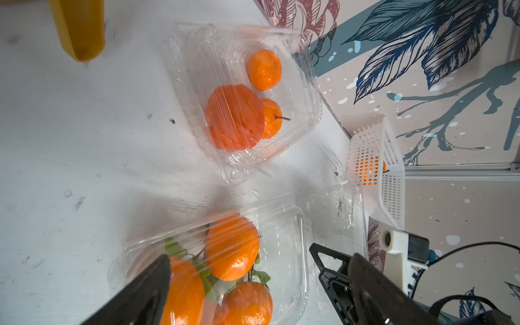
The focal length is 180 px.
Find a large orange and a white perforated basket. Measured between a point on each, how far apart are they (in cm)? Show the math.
Large orange: at (233, 112), depth ≈ 19.8 cm
White perforated basket: at (374, 149), depth ≈ 52.5 cm
Gap in the image plane ≈ 36.1 cm
Depth gap = 52.5 − 19.8 = 32.7 cm
Distance = √(gap in the image plane² + depth gap²) = √(36.1² + 32.7²) = 48.7 cm
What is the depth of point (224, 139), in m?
0.21
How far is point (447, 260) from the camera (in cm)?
57.7
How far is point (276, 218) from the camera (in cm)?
33.6
